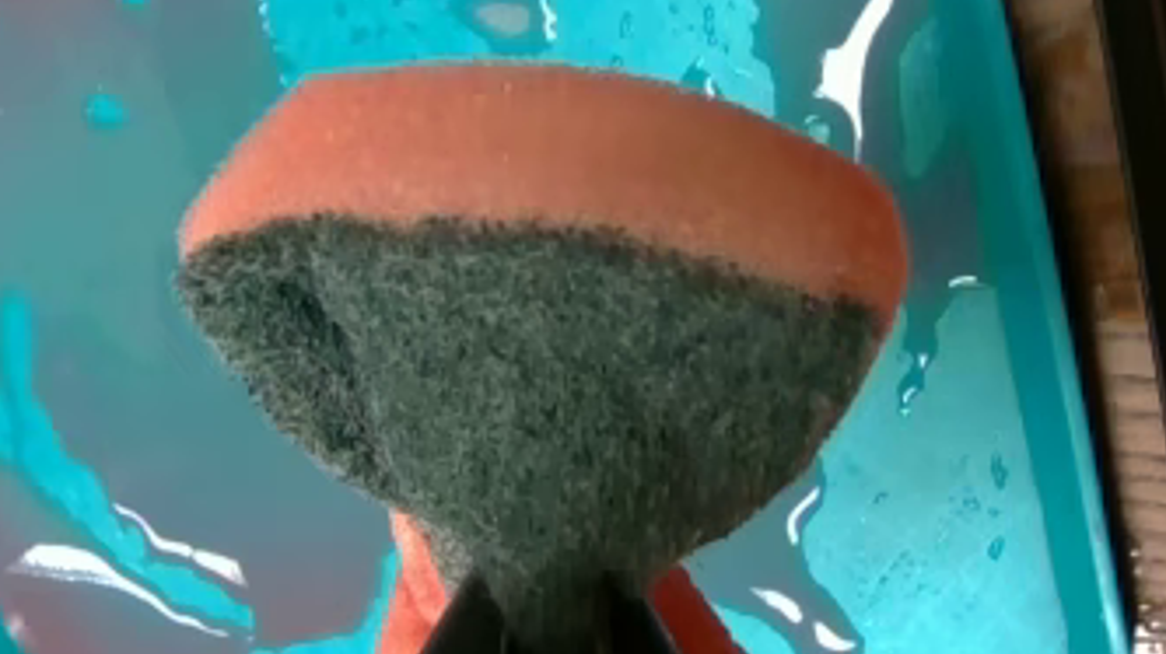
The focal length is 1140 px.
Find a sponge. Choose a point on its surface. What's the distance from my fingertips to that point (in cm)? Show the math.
Where the fingertips would meet: pixel (543, 632), depth ≈ 9.5 cm
Sponge: pixel (544, 278), depth ≈ 8.2 cm
Ahead = object depth - fingertip depth = 8.2 - 9.5 = -1.3 cm
Right of the fingertips ≈ 0.0 cm
Down from the fingertips ≈ -3.0 cm
Distance = sqrt(ahead^2 + right^2 + down^2) = sqrt((-1.3)^2 + 0.0^2 + (-3.0)^2) = 3.3 cm
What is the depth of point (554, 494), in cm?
8.5
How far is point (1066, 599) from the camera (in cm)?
24.8
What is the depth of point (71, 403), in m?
0.382
